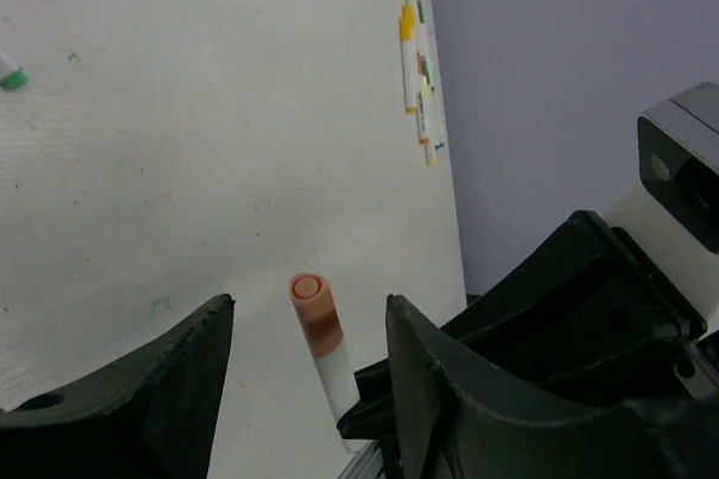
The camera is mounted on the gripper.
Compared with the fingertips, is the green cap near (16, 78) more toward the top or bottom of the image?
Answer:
Top
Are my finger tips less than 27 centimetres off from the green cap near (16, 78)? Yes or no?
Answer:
Yes
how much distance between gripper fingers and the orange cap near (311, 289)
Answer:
0.5 centimetres
